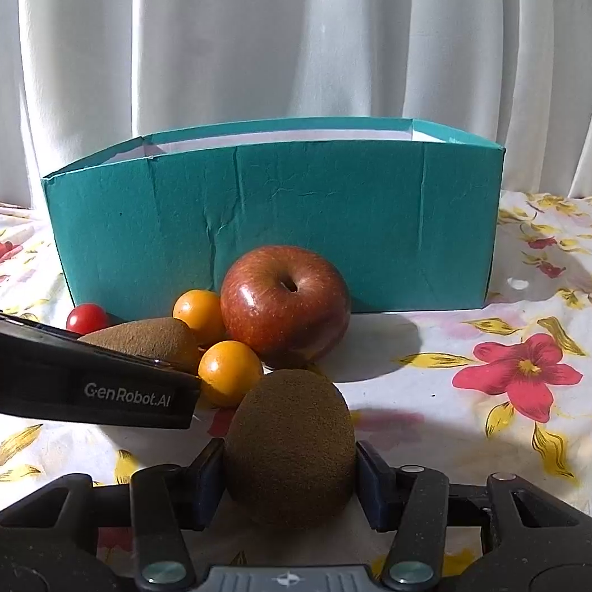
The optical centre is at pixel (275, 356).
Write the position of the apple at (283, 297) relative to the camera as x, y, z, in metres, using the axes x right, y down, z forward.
(-0.002, -0.024, 0.194)

